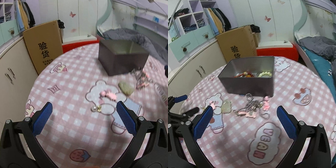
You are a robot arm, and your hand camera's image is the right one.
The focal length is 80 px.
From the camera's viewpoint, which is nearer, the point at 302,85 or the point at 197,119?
the point at 197,119

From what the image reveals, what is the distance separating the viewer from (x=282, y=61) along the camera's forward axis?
0.29 m

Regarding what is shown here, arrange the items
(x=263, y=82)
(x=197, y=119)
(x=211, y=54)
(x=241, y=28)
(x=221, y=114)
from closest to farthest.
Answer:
(x=197, y=119) → (x=263, y=82) → (x=221, y=114) → (x=241, y=28) → (x=211, y=54)

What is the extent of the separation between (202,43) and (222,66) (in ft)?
1.56

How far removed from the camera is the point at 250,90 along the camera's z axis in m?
0.20

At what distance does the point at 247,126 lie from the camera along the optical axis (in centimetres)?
16.0

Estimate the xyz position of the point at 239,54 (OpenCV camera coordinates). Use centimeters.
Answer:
(-17.0, -41.7, 106.5)

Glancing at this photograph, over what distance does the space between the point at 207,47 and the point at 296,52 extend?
1386 mm

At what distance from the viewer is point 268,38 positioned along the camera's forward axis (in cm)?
142.8

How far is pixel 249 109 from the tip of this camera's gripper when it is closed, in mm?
66

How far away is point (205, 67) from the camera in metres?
0.81

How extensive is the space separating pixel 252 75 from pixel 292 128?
0.22 metres

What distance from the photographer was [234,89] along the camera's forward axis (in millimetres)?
221

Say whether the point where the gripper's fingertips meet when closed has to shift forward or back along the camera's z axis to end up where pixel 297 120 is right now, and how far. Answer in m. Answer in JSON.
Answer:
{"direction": "back", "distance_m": 0.055}

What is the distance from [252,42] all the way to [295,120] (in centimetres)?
117.6

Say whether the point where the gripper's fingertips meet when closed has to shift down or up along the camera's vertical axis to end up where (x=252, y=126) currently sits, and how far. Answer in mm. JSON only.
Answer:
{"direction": "down", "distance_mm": 56}

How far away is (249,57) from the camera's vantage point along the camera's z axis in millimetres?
237

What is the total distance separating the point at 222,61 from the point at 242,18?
3.266 feet

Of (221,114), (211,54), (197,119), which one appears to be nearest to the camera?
(197,119)

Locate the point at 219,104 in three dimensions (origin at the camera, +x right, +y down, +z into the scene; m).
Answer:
(-0.097, 0.061, 0.219)

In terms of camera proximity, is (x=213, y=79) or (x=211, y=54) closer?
(x=213, y=79)

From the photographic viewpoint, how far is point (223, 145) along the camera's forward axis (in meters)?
0.13

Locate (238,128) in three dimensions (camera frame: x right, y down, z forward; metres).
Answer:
(-0.029, 0.101, 0.160)

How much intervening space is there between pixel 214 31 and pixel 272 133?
1350mm

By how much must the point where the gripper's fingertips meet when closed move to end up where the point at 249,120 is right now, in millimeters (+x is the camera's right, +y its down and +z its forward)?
(5, 47, 40)

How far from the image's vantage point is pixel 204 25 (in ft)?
2.66

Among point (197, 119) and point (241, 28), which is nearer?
point (197, 119)
